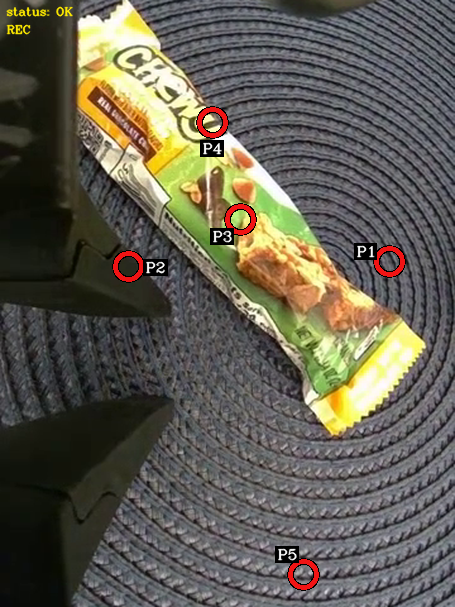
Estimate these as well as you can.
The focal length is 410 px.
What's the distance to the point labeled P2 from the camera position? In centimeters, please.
7.8
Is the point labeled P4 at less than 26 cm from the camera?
yes
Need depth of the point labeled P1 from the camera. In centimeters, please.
13.9
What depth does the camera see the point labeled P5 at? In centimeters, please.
10.8
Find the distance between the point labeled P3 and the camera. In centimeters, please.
11.5
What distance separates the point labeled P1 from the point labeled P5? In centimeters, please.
10.0
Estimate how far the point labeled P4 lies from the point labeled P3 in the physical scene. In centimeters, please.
3.1
